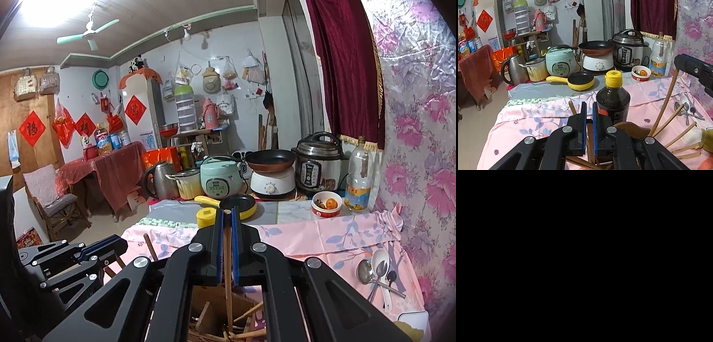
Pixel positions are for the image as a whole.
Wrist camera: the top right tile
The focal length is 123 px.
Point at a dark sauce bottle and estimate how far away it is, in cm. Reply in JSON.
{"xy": [613, 99], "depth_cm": 24.1}
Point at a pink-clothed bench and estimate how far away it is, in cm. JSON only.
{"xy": [525, 124], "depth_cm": 43.8}
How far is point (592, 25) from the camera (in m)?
2.073
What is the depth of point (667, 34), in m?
0.559
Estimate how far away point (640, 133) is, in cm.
22.5
